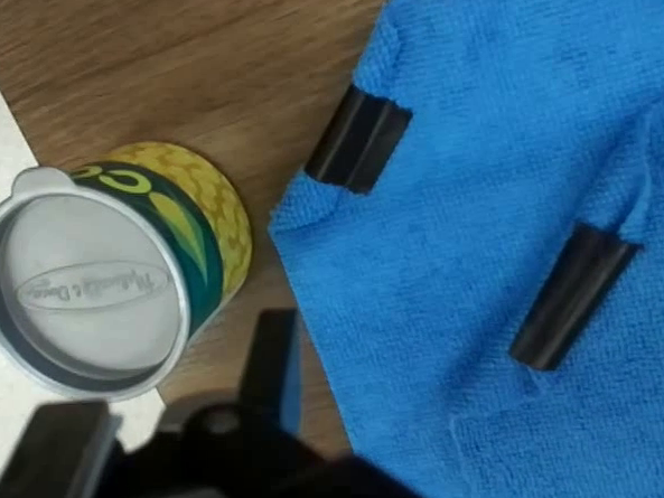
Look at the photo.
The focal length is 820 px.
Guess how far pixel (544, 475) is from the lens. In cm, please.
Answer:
approx. 26.4 cm
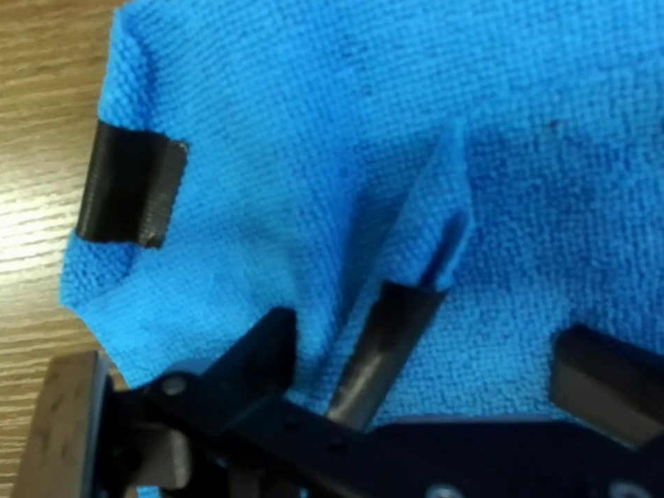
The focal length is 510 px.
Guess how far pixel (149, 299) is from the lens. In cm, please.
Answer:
approx. 15.9 cm
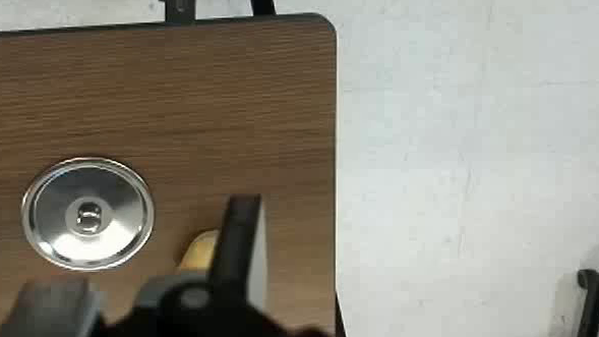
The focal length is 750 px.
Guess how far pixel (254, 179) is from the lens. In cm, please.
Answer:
approx. 60.1 cm
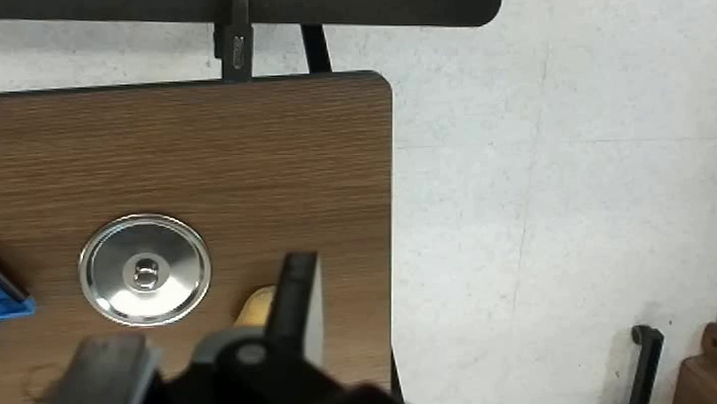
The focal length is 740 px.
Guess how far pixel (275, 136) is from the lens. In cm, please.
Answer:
approx. 56.5 cm
